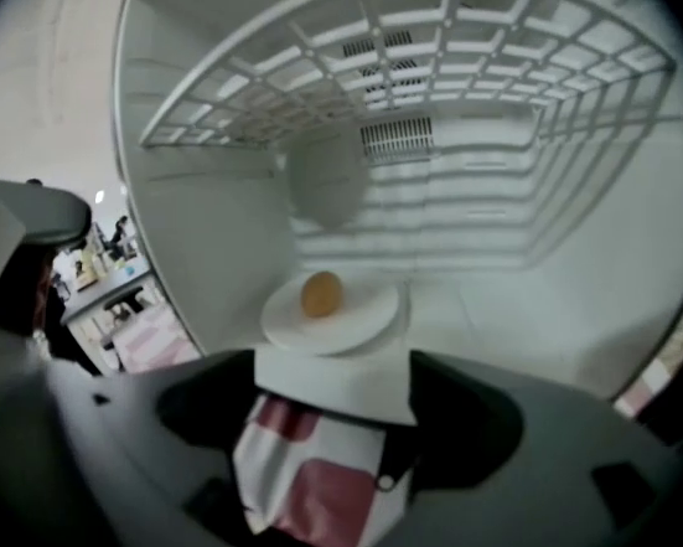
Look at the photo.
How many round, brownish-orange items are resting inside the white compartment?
There is one.
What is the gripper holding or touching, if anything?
The gripper's jaws appear to be at the edge of a white, flat piece.
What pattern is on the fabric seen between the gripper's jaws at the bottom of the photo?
Red and white checks
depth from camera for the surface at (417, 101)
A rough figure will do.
129 mm
